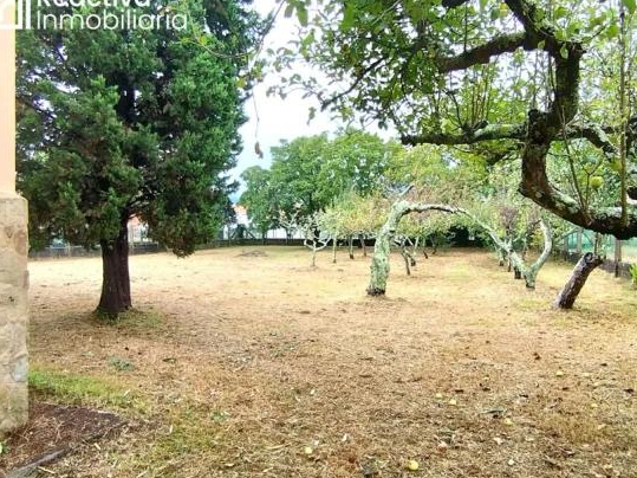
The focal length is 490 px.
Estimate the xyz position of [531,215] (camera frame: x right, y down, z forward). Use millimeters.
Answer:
(5082, -550, 11557)

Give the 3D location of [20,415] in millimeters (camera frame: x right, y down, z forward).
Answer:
(-1723, 1024, 2888)

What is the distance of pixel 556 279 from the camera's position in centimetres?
1182

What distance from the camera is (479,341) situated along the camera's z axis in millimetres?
5691

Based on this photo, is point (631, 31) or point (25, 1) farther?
point (25, 1)

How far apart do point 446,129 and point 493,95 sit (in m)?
0.61

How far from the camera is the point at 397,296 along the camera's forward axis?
9.58 meters

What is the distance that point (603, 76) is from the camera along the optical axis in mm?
4586

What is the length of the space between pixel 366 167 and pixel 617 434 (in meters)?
23.8

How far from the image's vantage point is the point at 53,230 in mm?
5967

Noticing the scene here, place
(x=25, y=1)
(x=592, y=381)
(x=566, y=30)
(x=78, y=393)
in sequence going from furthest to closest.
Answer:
(x=25, y=1) > (x=592, y=381) > (x=78, y=393) > (x=566, y=30)

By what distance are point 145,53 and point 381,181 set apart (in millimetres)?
17680

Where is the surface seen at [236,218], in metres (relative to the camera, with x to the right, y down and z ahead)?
(-4.83, -1.23, 29.26)

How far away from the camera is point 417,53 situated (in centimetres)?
331

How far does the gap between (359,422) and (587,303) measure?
6.52 meters

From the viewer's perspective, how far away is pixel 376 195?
17.6m

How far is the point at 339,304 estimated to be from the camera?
341 inches

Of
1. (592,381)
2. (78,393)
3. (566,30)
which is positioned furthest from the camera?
(592,381)

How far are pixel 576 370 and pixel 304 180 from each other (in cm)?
2332

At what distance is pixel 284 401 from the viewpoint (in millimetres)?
3722

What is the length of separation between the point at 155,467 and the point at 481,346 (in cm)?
393

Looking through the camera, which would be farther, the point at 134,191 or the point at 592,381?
the point at 134,191

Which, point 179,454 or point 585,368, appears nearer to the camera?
point 179,454
